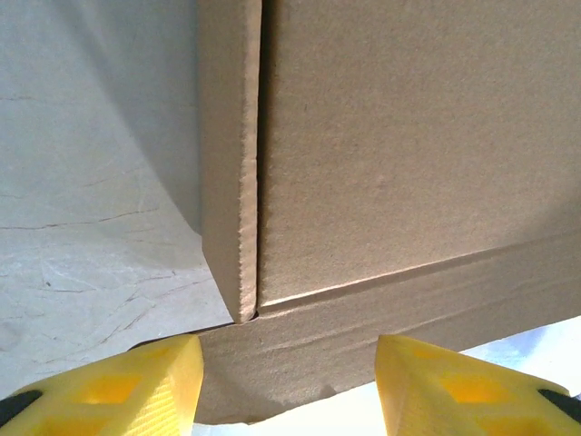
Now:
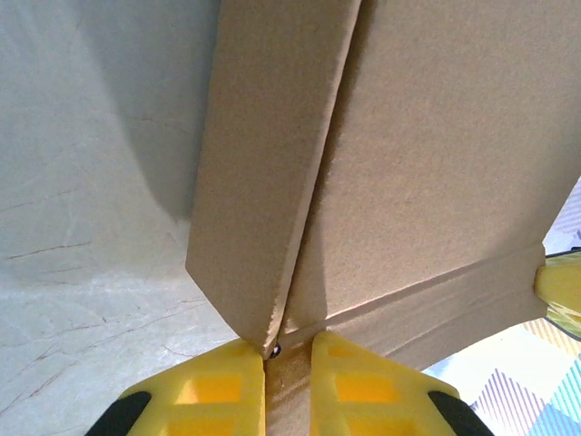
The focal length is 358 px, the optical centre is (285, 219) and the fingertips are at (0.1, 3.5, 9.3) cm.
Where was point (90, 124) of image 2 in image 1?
[148, 114]
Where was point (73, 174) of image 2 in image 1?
[141, 155]
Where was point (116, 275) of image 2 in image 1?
[179, 237]
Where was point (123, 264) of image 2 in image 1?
[183, 228]
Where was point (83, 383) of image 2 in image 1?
[163, 323]
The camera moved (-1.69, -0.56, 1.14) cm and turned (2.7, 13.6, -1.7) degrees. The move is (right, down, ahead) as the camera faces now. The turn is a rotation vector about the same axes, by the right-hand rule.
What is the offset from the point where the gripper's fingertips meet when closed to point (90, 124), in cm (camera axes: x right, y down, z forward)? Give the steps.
Match in image 1: (148, 114)
Lens distortion: small
Corrected for the turn = (148, 114) rotated by (-2.7, -13.6, 1.7) degrees = (45, 114)
Parallax in x = 45 - 90 = -45 px
Pixels from centre = 45 - 285 = -240 px
Depth = (focal length × move right - pixels from centre × move ahead) / parallax = (358 × (-1.69) - (-240) × 1.14) / (-45) = (-605.02 - (-273.6)) / (-45) = -331.42 / (-45) = 7.4 cm
Right of the camera = (x - centre x) × depth / focal length = (90 - 285) × 7.4 / 358 = -4.0 cm
Down from the camera = (y - centre y) × depth / focal length = (124 - 219) × 7.4 / 358 = -2.0 cm
Offset = (right, down, depth) - fingertips = (-4.0, -2.0, 7.4) - (0.1, 3.5, 9.3) = (-4.1, -5.5, -1.9) cm
Between the fingers? no
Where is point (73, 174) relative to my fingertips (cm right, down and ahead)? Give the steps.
Match in image 1: (141, 155)
Lens distortion: small
Corrected for the turn = (141, 155) rotated by (-2.7, -13.6, 1.7) degrees = (33, 159)
Parallax in x = 33 - 73 = -40 px
Pixels from centre = 33 - 285 = -252 px
Depth = (focal length × move right - pixels from centre × move ahead) / parallax = (358 × (-1.69) - (-252) × 1.14) / (-40) = (-605.02 - (-287.28)) / (-40) = -317.74 / (-40) = 7.9 cm
Right of the camera = (x - centre x) × depth / focal length = (73 - 285) × 7.9 / 358 = -4.7 cm
Down from the camera = (y - centre y) × depth / focal length = (174 - 219) × 7.9 / 358 = -1.0 cm
Offset = (right, down, depth) - fingertips = (-4.7, -1.0, 7.9) - (0.1, 3.5, 9.3) = (-4.8, -4.5, -1.4) cm
Between the fingers? no
